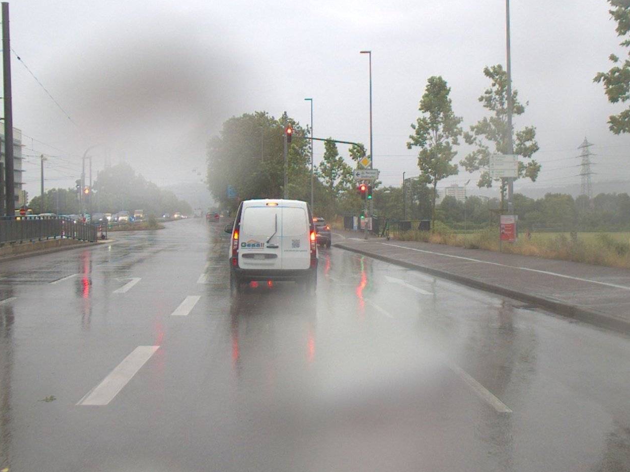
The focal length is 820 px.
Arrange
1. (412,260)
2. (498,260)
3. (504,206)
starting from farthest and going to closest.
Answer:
(504,206) > (412,260) > (498,260)

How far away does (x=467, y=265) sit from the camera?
22.8m

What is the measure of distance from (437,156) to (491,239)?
521 inches

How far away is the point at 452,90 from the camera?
148ft

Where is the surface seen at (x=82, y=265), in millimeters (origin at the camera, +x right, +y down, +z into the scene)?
(-11907, 1450, 42048)

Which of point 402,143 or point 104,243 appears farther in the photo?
point 402,143

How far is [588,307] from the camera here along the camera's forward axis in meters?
12.7

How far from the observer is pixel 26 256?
2776cm

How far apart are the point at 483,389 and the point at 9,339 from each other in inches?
229

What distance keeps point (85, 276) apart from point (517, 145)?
1096 inches

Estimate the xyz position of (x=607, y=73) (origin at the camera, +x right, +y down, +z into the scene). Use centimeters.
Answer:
(695, -367, 1932)

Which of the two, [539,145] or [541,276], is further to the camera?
[539,145]

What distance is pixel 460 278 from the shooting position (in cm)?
1939

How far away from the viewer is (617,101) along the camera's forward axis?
66.8 feet

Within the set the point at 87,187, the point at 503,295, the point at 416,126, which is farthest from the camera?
the point at 87,187

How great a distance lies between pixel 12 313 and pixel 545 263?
1453cm

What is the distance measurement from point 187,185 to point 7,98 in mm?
17364

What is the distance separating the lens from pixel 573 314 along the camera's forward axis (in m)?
12.9

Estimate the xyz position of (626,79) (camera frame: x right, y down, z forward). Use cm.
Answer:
(738, -355, 1931)

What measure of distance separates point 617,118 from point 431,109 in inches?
945

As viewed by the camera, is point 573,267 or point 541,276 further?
point 573,267

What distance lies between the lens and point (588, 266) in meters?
20.4

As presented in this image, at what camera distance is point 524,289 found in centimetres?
1574
